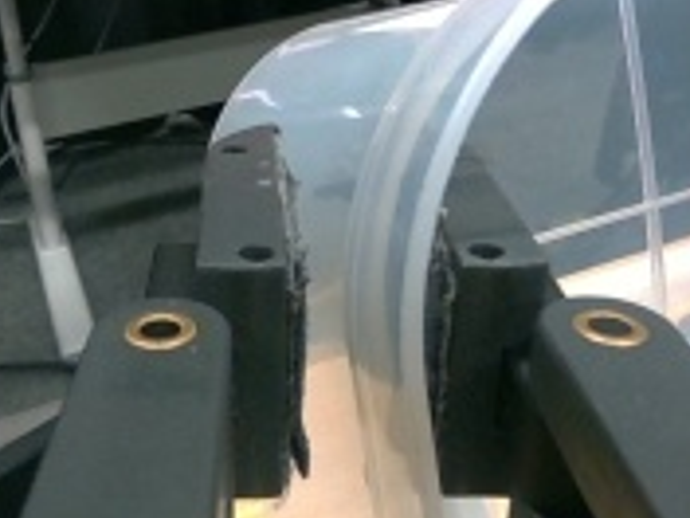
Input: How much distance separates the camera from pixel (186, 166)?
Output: Roughly 1.99 meters from the viewpoint.
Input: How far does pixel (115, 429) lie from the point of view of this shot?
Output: Roughly 0.06 meters from the viewpoint.
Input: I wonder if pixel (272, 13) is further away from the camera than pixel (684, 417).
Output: yes
